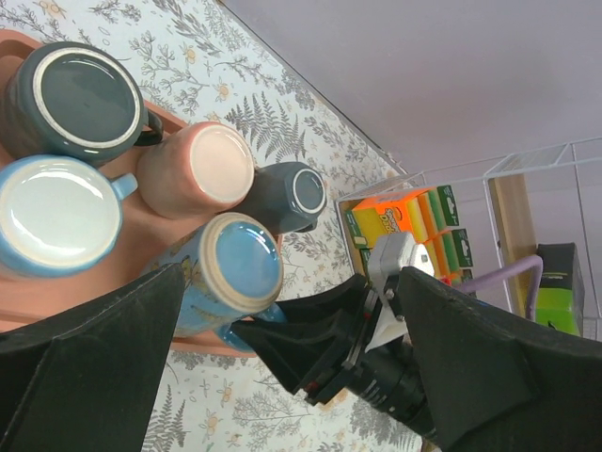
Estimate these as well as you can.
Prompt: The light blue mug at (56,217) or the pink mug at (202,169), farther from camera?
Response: pink mug

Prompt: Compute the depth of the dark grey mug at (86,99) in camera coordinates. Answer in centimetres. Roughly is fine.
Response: 26

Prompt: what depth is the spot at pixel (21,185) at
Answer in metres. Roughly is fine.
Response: 0.22

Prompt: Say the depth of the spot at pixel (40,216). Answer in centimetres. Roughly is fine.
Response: 23

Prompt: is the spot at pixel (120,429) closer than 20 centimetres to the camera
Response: Yes

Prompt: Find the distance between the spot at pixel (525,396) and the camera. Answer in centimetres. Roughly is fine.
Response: 7

